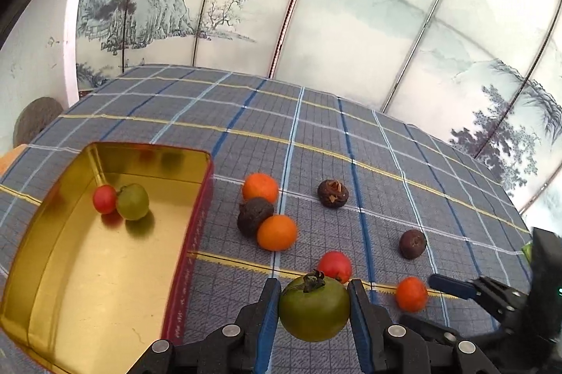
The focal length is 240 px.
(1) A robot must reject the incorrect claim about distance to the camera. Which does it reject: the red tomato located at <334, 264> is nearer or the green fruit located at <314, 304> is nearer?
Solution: The red tomato is nearer
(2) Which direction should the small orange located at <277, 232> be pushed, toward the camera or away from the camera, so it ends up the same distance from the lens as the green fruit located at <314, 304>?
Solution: Toward the camera
